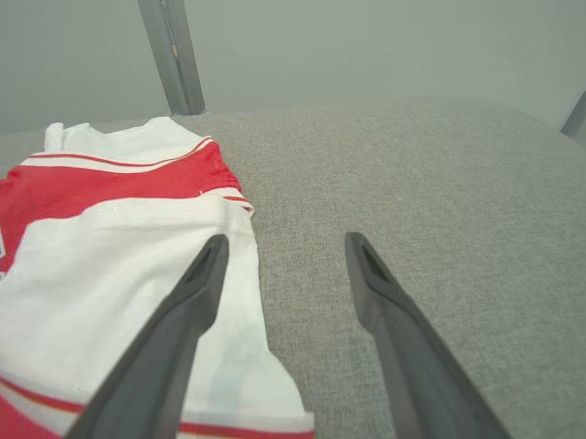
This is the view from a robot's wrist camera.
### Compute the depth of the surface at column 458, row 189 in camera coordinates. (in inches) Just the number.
9.0

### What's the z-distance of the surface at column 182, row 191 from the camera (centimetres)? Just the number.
20.7

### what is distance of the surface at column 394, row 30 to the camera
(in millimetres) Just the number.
590

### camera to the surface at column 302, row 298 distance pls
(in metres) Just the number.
0.158

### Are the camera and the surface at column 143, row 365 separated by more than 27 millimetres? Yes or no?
Yes

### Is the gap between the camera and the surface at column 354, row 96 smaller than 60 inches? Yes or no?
Yes

